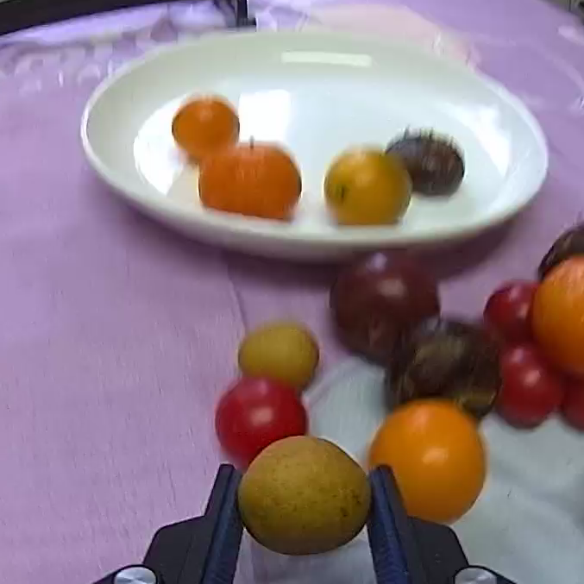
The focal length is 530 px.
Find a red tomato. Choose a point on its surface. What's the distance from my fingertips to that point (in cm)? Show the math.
Where the fingertips would meet: pixel (301, 489), depth ~ 13.1 cm
Red tomato: pixel (260, 411), depth ~ 16.1 cm
Forward = object depth - fingertip depth = 16.1 - 13.1 = 3.0 cm
Right of the fingertips ~ -1.3 cm
Down from the fingertips ~ -1.6 cm
Distance = sqrt(forward**2 + right**2 + down**2) = sqrt(3.0**2 + (-1.3)**2 + (-1.6)**2) = 3.6 cm
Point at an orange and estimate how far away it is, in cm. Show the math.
Pixel: (428, 443)
Edges: (395, 410), (472, 504)
Size in the image = sqrt((472 - 395)**2 + (504 - 410)**2) = 122 px
True size ~ 3.5 cm
Distance = focal length * true size / size in the image = 530 * 3.5 / 122 = 15.2 cm
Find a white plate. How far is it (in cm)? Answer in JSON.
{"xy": [312, 92], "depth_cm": 32.8}
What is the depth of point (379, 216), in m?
0.21
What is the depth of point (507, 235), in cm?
25.7
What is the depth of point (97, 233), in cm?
23.7
